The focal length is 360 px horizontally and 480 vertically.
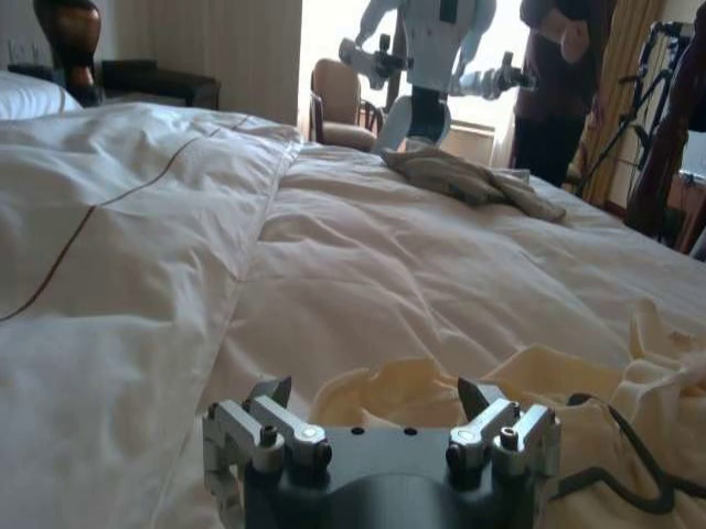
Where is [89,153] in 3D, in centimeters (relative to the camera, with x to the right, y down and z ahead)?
(-42.1, -13.4, 55.8)

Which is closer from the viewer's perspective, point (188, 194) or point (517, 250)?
point (188, 194)

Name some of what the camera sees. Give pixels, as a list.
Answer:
- hanger [652,505]

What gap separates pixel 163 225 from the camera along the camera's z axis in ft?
1.389

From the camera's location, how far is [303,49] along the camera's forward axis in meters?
3.049

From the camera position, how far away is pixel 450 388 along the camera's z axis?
1.149ft

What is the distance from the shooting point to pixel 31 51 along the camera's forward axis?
60.11 inches

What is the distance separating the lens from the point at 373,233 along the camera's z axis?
67.7 centimetres

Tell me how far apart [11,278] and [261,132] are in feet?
3.022

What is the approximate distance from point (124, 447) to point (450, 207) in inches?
32.82

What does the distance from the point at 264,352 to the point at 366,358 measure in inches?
4.45

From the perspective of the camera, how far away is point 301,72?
3.028 m

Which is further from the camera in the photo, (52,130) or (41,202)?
(52,130)

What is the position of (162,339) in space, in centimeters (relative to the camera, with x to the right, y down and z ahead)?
(-17.0, 4.7, 31.0)

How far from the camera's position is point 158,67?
9.206 ft

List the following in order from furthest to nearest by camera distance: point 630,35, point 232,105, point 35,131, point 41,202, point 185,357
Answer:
point 630,35
point 232,105
point 35,131
point 41,202
point 185,357

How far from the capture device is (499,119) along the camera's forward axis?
14.775 ft

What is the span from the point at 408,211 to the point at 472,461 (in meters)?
0.744
